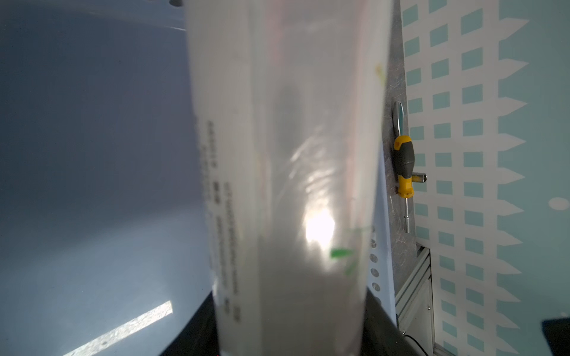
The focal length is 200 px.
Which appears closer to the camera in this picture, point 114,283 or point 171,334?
point 114,283

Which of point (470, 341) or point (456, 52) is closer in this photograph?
point (456, 52)

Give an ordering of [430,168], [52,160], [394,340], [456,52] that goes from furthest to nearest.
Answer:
[430,168] → [456,52] → [52,160] → [394,340]

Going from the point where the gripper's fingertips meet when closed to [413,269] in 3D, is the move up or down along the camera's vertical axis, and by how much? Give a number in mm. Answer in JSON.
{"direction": "down", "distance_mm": 153}

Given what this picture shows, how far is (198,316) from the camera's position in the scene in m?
0.065

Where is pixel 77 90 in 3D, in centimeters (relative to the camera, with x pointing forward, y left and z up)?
(11.3, 11.9, 4.4)

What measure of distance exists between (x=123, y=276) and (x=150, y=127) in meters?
0.092

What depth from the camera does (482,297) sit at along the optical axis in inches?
17.10

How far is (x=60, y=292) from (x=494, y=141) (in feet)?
1.926

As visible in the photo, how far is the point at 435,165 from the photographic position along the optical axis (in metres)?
0.453

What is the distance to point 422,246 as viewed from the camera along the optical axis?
0.514 meters

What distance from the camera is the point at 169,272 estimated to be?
144mm

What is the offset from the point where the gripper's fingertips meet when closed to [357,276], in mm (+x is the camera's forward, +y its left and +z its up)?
(-30, -23, 19)

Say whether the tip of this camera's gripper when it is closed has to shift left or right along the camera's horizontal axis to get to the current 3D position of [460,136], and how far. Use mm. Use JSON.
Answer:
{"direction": "right", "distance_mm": 355}

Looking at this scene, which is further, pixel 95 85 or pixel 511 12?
pixel 511 12

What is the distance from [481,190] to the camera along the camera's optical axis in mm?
399

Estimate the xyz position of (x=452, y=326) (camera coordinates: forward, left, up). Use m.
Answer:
(0.495, -0.413, -0.359)

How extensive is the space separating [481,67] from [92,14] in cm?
54.0

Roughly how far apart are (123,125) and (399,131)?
395mm

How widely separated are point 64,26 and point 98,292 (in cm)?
14.3

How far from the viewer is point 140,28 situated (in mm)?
129

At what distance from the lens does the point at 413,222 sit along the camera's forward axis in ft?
1.444

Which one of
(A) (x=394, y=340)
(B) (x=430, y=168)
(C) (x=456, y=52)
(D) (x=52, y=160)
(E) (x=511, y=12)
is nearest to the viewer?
(A) (x=394, y=340)

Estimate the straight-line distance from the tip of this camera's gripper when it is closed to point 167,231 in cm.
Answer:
9.9

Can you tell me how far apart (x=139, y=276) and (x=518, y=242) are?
589 millimetres

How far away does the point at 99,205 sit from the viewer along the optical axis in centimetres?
12.0

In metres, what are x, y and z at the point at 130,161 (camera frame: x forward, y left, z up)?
(0.129, 0.101, 0.007)
